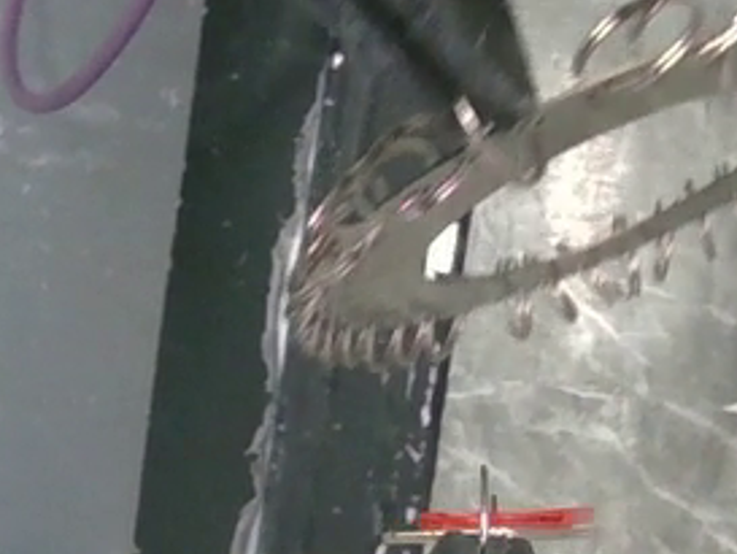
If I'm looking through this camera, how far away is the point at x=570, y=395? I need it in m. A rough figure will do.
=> It's about 0.42 metres away.
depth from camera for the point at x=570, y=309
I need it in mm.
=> Maybe 419 millimetres.
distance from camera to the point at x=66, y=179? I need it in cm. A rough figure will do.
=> About 51 centimetres.
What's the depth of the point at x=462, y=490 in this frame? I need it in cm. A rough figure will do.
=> 43 centimetres.
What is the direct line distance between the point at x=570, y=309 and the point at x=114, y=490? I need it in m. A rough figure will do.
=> Around 0.20 metres, point to point.
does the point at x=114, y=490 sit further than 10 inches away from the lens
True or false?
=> true
